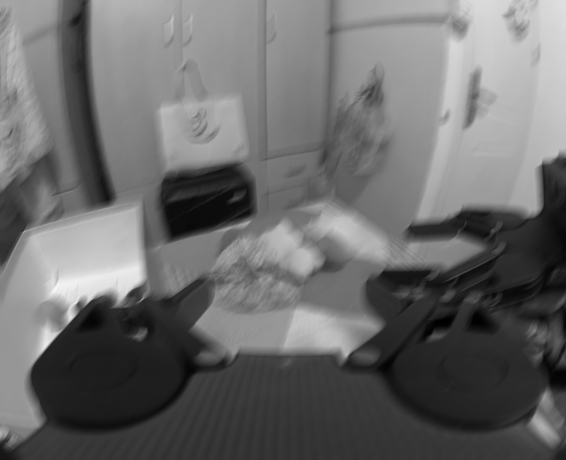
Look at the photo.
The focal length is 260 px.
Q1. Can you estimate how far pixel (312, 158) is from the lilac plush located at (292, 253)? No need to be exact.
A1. ~107 cm

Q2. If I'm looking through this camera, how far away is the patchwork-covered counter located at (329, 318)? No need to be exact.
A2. ~30 cm

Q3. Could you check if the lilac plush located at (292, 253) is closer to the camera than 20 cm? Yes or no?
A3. no

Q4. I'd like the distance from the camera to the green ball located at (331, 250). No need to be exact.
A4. ~36 cm

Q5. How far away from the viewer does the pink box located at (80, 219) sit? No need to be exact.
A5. ~28 cm

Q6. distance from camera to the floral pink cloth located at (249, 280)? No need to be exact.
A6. ~32 cm

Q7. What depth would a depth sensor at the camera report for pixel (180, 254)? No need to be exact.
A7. ~40 cm

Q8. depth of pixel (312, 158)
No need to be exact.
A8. ~136 cm

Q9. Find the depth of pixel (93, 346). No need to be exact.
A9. ~5 cm

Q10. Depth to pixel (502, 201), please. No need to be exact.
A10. ~117 cm

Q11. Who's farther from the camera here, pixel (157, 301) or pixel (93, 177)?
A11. pixel (93, 177)

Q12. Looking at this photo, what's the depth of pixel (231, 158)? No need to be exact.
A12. ~94 cm

